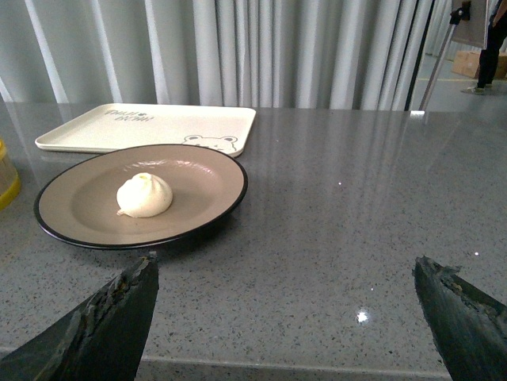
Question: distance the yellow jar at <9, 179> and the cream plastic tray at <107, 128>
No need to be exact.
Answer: 265 mm

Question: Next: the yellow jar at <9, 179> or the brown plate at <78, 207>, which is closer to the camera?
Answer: The brown plate

